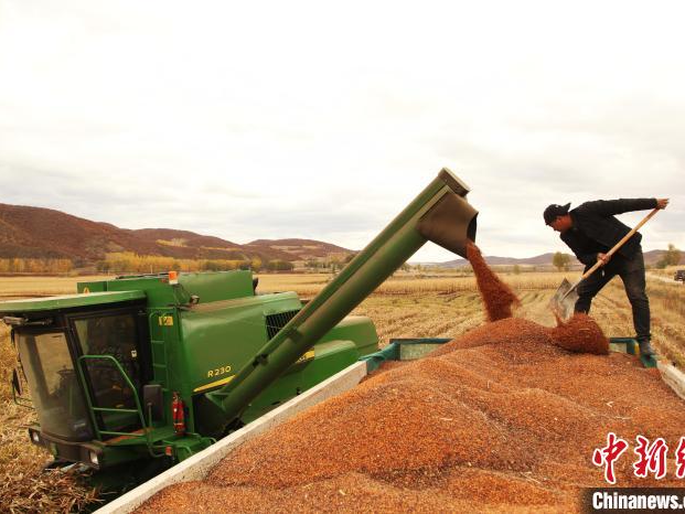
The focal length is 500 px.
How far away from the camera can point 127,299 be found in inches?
161

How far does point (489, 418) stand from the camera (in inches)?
111

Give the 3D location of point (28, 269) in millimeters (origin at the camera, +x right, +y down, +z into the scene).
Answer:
(-33449, 1370, 53622)

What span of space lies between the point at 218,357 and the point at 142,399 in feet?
2.47

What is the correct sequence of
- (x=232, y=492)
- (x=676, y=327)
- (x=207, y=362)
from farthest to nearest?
(x=676, y=327)
(x=207, y=362)
(x=232, y=492)

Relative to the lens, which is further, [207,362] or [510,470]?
[207,362]

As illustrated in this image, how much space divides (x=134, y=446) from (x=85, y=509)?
62 cm

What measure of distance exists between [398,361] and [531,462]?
10.3 ft

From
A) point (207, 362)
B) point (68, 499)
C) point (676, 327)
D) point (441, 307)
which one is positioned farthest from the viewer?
point (441, 307)

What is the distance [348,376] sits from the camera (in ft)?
13.6

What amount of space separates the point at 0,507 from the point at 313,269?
6288 cm

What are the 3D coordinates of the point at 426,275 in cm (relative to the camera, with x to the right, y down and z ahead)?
(829, 182, 4936)

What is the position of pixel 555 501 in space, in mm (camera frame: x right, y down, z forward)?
(840, 965, 1966)

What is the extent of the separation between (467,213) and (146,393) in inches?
101

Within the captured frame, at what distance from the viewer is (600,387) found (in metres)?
3.53

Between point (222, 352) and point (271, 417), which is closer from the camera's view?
point (271, 417)

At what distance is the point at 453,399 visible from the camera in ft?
9.37

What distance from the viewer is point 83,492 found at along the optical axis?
10.3ft

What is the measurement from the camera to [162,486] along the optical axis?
232 centimetres

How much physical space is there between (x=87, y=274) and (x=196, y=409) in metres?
53.5

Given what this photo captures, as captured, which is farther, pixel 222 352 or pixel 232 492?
pixel 222 352

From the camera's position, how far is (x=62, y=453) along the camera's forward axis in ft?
12.8

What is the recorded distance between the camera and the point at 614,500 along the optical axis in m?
1.99
